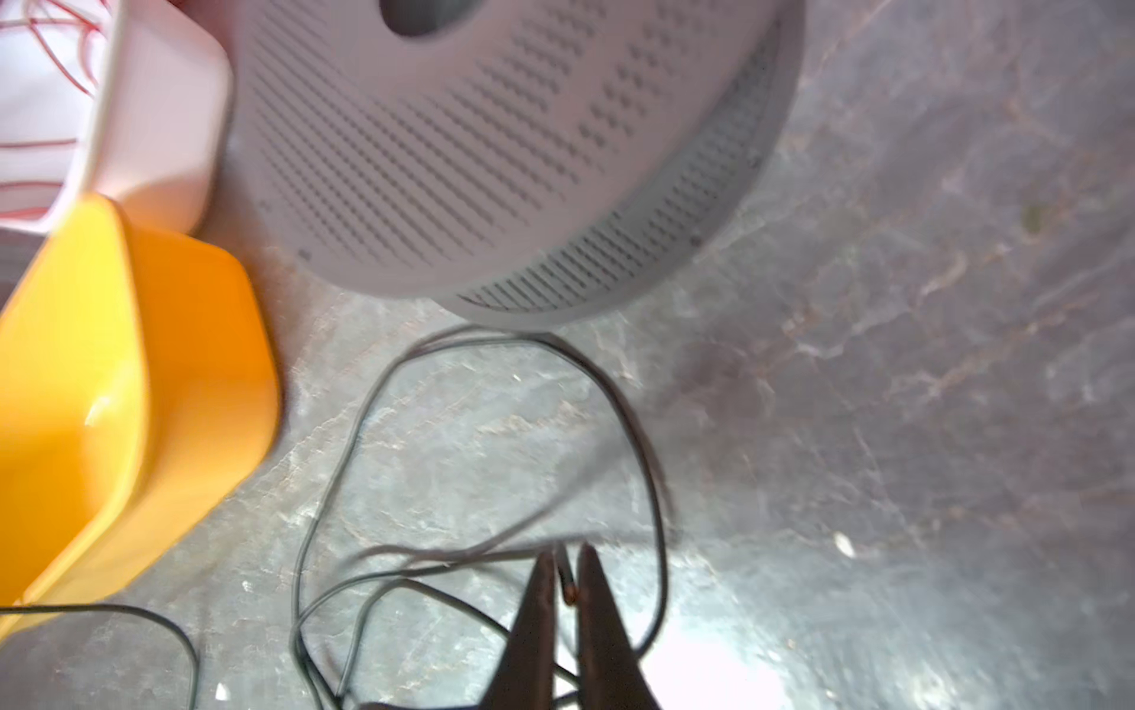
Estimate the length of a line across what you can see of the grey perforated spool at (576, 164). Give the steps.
Actual size ≈ 18.0 cm
Edges: (250, 164), (762, 164)
Size in the image = 762 - 250 = 512 px
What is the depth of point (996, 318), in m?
0.11
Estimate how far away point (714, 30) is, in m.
0.08
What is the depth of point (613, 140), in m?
0.09
